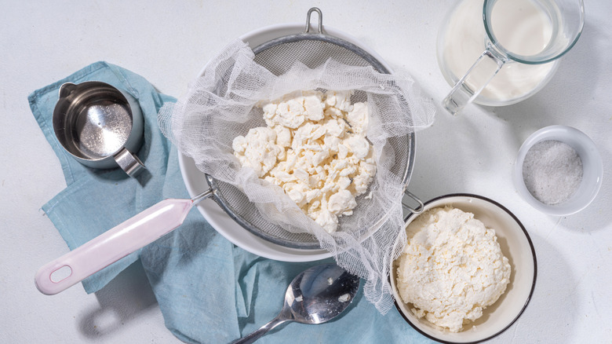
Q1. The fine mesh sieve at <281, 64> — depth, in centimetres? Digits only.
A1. 46.9

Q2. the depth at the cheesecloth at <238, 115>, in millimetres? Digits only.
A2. 464

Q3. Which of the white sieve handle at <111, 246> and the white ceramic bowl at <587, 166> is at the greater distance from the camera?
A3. white ceramic bowl

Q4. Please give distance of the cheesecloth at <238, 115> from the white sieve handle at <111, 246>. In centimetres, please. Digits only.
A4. 15.0

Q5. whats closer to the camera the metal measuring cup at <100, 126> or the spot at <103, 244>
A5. spot at <103, 244>

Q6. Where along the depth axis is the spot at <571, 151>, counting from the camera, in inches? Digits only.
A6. 20.0

